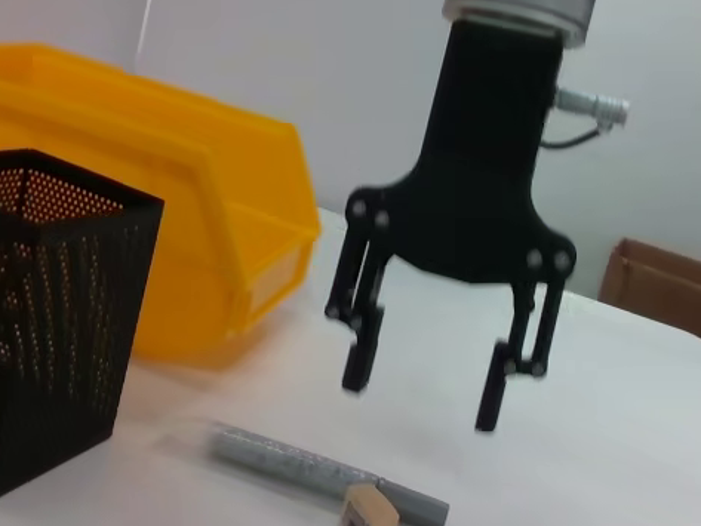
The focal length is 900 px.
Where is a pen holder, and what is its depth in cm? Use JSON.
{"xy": [43, 245], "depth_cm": 30.7}
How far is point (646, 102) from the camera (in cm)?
271.3
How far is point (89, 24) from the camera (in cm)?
79.6
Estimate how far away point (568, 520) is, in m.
0.431
